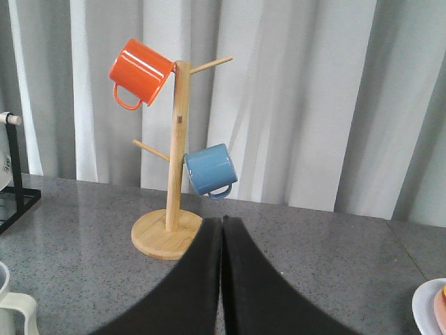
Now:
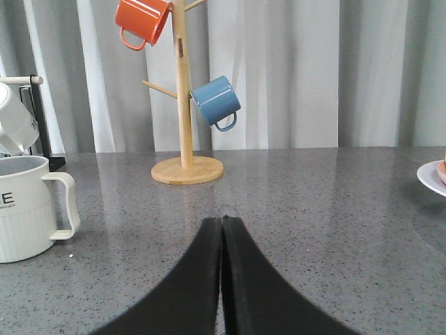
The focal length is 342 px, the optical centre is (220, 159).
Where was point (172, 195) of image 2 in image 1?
[149, 277]
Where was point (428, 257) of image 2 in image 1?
out of view
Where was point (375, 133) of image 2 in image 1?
[374, 204]
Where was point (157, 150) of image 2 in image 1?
[142, 186]
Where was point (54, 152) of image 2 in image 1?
[30, 173]
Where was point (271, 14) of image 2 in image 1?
[286, 68]
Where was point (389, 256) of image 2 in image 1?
out of view
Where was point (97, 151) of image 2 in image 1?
[78, 178]
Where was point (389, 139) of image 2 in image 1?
[387, 211]
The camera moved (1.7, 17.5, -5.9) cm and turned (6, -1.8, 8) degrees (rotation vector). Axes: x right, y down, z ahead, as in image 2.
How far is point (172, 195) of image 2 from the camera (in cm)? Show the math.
Match in image 1: (149, 277)
Lens distortion: small
Corrected for the turn = (149, 277) rotated by (-6, 1.8, -8) degrees = (178, 326)
Parallax in y = 326 - 195 = 131 px
Pixels from centre = 326 - 159 = 167 px
Depth = (focal length * move down - pixels from centre * move ahead) / parallax = (342 * 17.5 - 167 * (-5.9)) / 131 = (5985 - (-985.3)) / 131 = 6970.3 / 131 = 53.2 cm
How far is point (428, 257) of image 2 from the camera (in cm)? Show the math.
Match in image 1: out of view, so can't triangulate
Depth: about 35.4 cm
